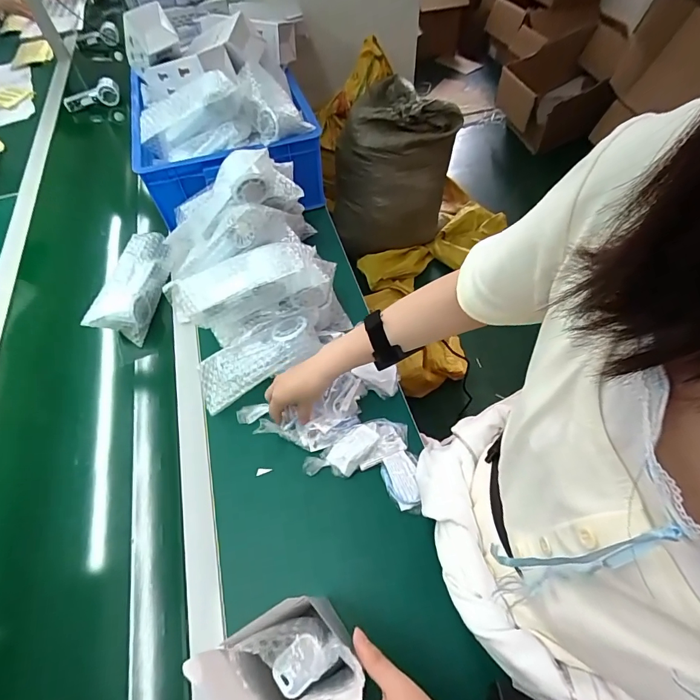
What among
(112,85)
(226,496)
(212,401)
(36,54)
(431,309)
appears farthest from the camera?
(36,54)

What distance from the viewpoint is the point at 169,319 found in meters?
0.741

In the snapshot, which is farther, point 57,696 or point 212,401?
point 57,696

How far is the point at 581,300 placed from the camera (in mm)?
190

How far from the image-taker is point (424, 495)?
0.458 meters

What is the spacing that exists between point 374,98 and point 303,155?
1.083 m

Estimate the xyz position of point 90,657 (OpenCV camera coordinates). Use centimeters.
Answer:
(-48.1, 57.2, 75.6)

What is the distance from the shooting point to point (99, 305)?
68.2cm

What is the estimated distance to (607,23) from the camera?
6.816 ft

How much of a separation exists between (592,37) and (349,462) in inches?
102.86

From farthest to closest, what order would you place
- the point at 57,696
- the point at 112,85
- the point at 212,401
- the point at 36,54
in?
1. the point at 36,54
2. the point at 112,85
3. the point at 57,696
4. the point at 212,401

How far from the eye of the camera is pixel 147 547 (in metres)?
0.524

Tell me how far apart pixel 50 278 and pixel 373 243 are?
4.123 ft

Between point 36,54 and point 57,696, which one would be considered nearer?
point 57,696

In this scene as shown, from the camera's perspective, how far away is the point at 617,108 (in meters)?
1.798

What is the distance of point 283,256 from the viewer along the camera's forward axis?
547 millimetres

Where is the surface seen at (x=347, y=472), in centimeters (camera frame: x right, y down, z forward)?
(-0.4, 16.5, 54.8)

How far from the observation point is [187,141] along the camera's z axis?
73.8cm

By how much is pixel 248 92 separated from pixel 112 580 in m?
1.034

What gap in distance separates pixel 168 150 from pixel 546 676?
3.040 feet

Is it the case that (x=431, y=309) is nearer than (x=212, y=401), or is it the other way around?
(x=431, y=309)

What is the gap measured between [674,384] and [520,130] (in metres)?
2.554

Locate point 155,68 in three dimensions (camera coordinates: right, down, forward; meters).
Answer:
(-0.391, -0.567, 0.818)
